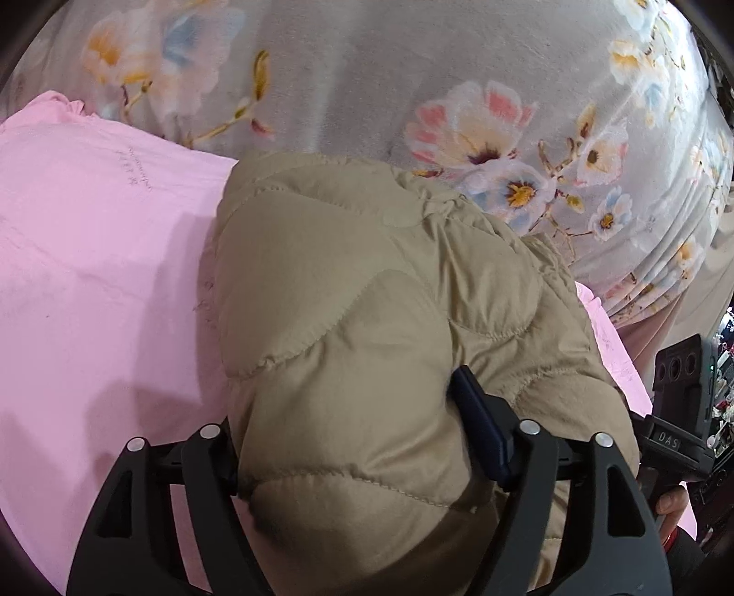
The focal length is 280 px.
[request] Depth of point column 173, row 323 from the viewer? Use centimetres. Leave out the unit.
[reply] 15.2
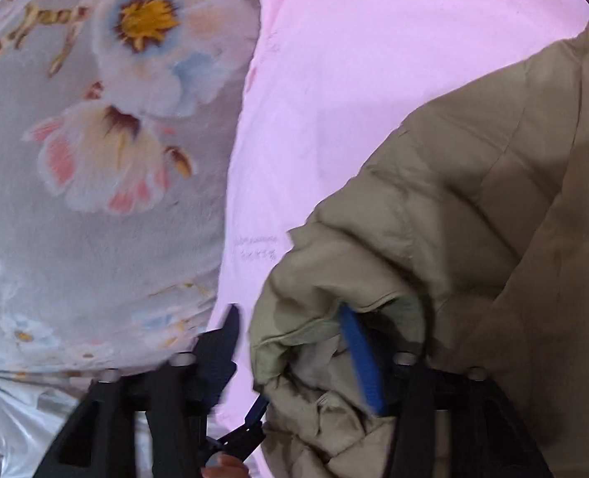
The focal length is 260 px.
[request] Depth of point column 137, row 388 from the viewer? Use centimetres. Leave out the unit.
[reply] 6.1
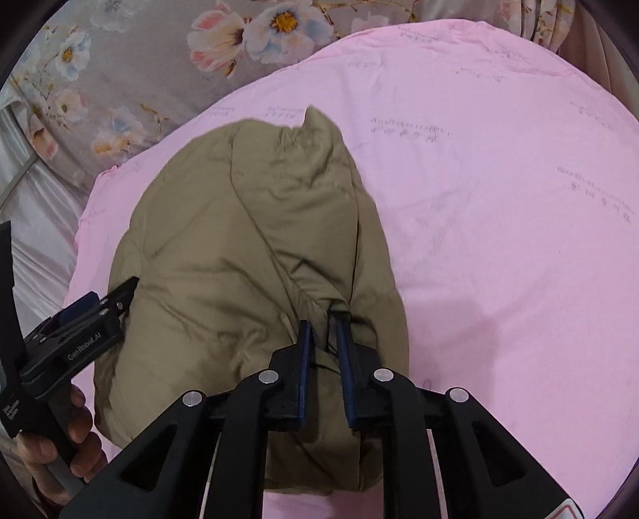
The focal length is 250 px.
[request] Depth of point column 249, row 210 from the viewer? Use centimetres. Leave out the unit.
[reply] 14.0
